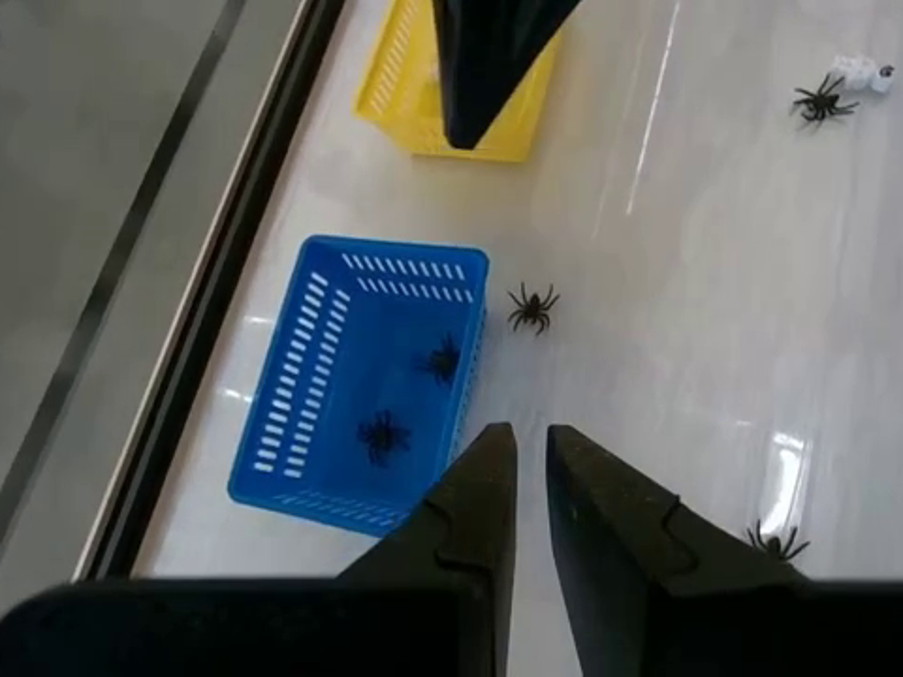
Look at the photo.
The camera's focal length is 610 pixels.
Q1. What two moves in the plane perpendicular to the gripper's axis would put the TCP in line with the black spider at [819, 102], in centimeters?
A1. Move 19.4 centimeters right and 6.8 centimeters up.

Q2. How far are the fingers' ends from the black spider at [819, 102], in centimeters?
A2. 35.6 centimeters from the fingertips.

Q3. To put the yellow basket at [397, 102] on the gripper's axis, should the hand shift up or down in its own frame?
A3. You'd move up.

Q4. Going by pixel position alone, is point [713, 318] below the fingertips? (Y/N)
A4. N.

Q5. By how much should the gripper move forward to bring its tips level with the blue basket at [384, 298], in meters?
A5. About 0.275 meters along the axis.

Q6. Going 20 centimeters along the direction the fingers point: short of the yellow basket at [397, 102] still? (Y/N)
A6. Y

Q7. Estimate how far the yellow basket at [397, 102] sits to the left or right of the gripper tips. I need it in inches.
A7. 2.6 inches left or so.

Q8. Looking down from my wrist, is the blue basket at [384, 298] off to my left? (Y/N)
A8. Y

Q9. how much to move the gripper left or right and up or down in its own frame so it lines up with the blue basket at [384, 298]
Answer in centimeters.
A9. Move 6.9 centimeters left and 4.9 centimeters down.

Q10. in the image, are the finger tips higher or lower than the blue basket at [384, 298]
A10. In the image, the finger tips appear lower than the blue basket at [384, 298].

